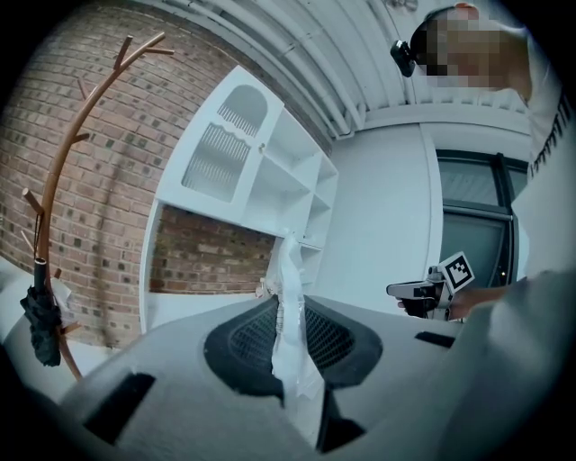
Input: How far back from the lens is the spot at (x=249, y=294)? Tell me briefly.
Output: Measured from the camera, the spot at (x=249, y=294) is 86.3 cm away.
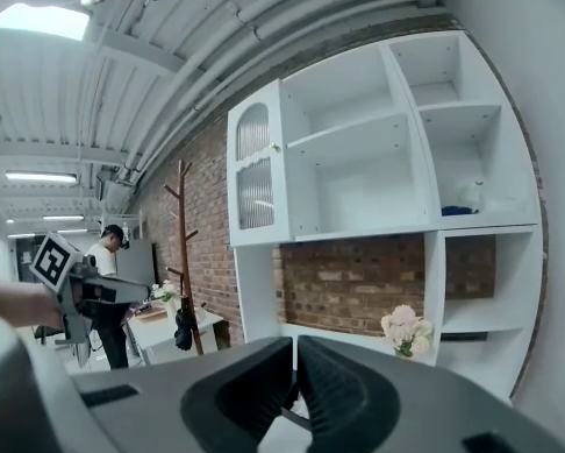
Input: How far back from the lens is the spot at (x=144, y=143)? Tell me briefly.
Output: Measured from the camera, the spot at (x=144, y=143) is 176.6 cm away.
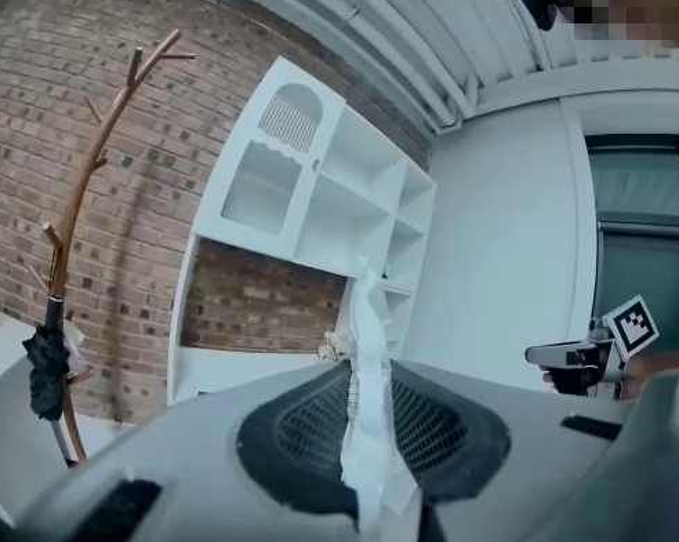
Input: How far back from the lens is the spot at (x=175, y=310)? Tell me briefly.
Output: Measured from the camera, the spot at (x=175, y=310) is 49.7 cm away.
